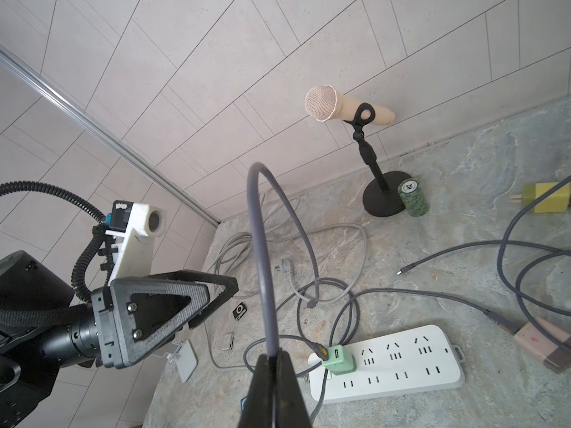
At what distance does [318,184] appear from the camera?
0.747 meters

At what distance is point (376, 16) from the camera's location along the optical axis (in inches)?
17.80

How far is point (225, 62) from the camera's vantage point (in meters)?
0.548

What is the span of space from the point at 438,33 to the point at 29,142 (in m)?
1.016

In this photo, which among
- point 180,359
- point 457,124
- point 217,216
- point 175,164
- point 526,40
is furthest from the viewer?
point 217,216

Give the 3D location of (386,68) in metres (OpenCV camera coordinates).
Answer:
(0.200, -0.269, 0.509)

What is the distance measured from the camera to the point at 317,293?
53.2 centimetres

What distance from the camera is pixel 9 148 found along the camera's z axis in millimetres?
606

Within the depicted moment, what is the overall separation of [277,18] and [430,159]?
1.368 feet

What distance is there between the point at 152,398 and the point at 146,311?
0.787 meters

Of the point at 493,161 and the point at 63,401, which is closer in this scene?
the point at 493,161

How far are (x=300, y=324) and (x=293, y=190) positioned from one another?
1.374ft

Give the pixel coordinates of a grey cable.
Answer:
(260, 237)

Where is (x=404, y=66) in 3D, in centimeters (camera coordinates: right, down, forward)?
(23.0, -26.8, 50.3)

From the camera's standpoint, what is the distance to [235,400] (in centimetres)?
51.7

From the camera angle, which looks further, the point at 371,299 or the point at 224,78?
the point at 224,78

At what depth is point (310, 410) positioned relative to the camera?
16.56 inches

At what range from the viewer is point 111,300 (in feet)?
0.639
